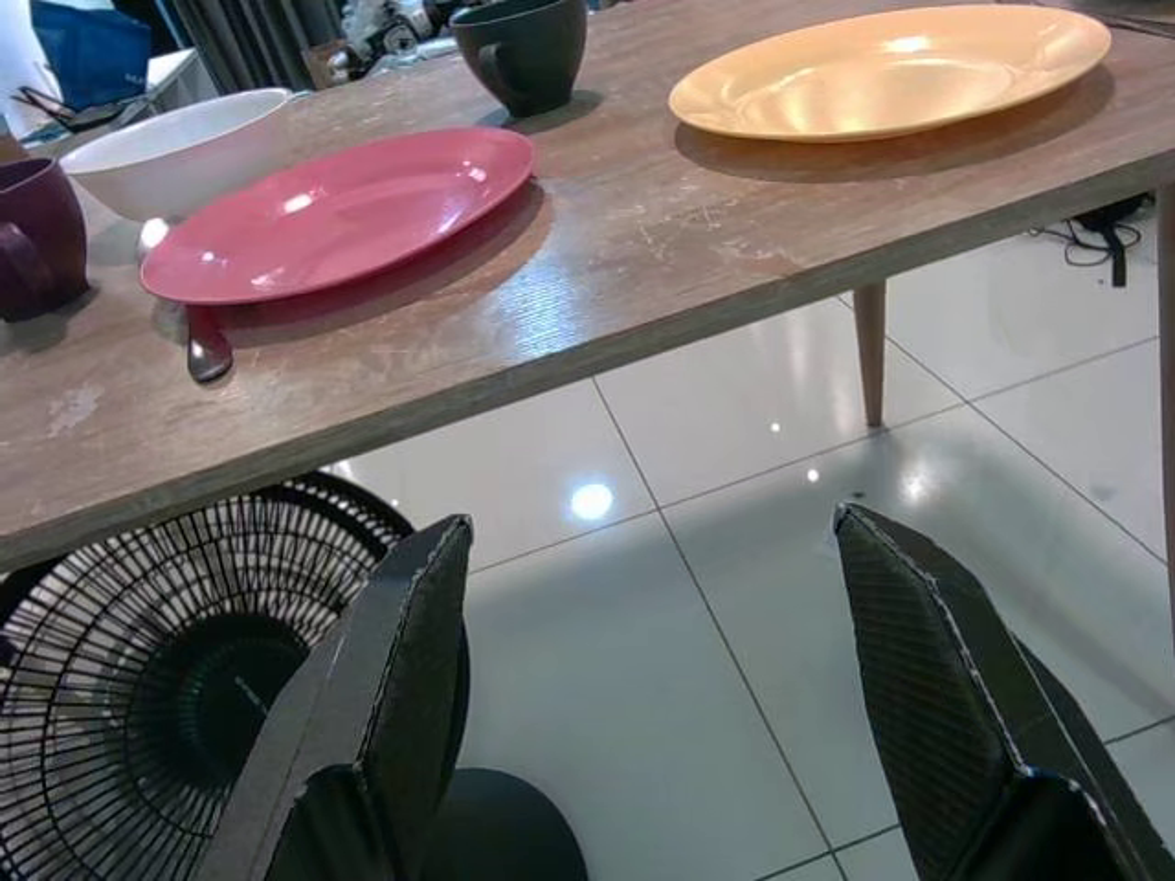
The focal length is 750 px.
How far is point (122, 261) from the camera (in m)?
0.448
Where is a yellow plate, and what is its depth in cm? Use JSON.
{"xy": [887, 74], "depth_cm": 39.7}
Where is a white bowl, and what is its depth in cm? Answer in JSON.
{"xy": [166, 166], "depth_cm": 43.0}
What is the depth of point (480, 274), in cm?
32.2
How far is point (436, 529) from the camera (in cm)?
12.9
